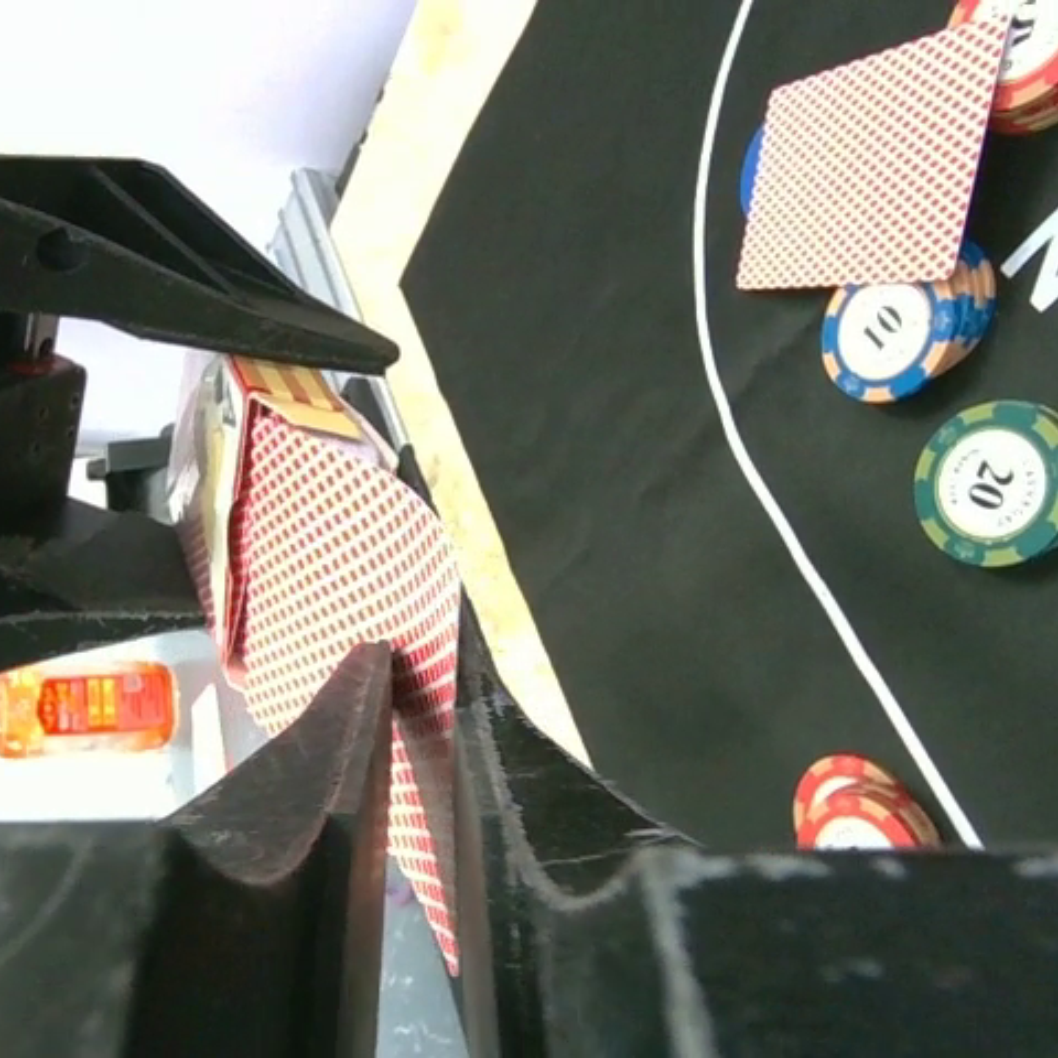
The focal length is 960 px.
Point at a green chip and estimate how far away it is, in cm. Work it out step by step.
Pixel: (1003, 463)
Edges: (1005, 402), (1005, 565)
Size in the image = 565 - 402 = 163 px
Actual size ≈ 3.9 cm
Depth = focal length × actual size / size in the image = 960 × 3.9 / 163 = 23.0 cm
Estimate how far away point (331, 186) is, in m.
0.67
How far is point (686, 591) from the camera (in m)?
0.34
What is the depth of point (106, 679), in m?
0.84
